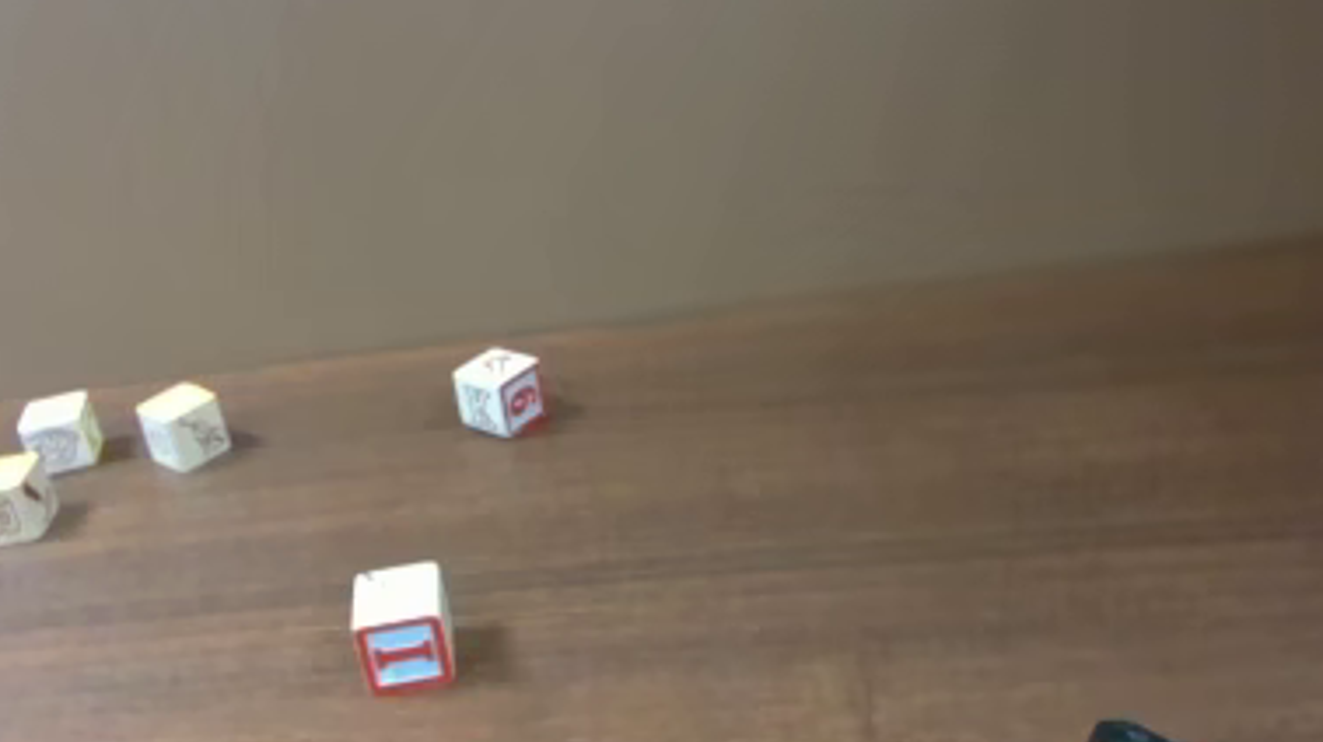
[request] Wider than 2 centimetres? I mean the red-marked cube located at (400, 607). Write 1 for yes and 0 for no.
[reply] 1
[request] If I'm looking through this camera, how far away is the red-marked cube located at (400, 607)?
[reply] 38.3 centimetres.
